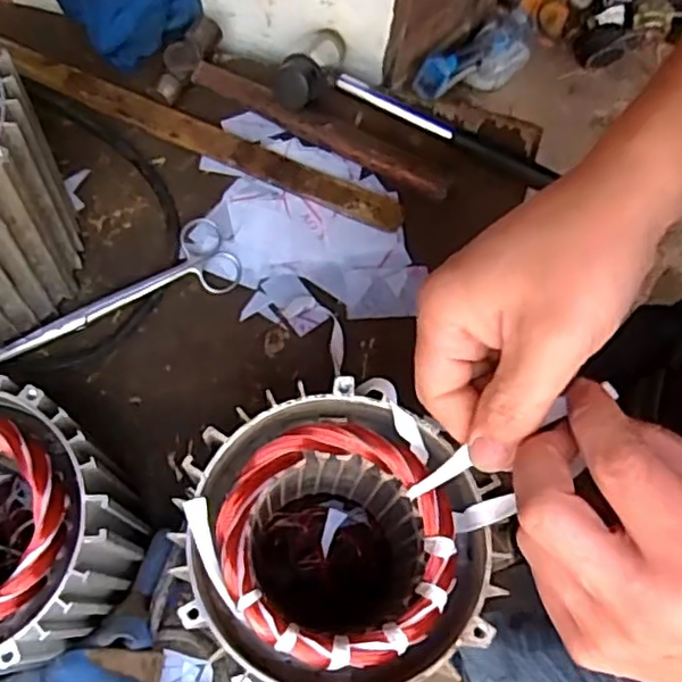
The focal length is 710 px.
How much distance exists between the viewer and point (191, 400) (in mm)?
474

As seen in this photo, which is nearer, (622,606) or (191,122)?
(622,606)

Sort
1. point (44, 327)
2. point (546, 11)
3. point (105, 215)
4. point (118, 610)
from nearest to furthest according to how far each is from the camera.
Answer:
point (118, 610)
point (44, 327)
point (105, 215)
point (546, 11)

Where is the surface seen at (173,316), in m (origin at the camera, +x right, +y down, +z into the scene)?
(-0.120, -0.017, 0.496)

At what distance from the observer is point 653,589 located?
0.764 feet

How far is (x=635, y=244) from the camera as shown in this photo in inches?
10.51

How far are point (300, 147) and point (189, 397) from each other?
21.4 centimetres

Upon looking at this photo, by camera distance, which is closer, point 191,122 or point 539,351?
point 539,351

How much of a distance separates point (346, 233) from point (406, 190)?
5.5 centimetres

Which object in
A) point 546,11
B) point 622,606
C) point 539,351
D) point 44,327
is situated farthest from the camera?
point 546,11

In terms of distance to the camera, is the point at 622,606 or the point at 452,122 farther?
the point at 452,122

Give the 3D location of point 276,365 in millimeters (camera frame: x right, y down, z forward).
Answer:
(-46, 18, 490)

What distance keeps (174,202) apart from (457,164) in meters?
0.21

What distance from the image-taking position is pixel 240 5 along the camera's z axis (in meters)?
0.58

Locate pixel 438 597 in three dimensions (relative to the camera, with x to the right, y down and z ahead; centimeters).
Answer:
(4.0, 10.8, 29.4)

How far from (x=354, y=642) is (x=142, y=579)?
16.2cm

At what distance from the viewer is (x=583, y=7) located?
1459 millimetres

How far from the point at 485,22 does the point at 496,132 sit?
0.97 metres

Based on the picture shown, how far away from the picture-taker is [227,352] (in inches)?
19.42

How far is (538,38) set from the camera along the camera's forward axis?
1439 mm

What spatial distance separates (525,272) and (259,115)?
1.152 feet

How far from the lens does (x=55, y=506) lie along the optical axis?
1.066 ft

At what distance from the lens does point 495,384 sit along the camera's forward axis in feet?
0.91
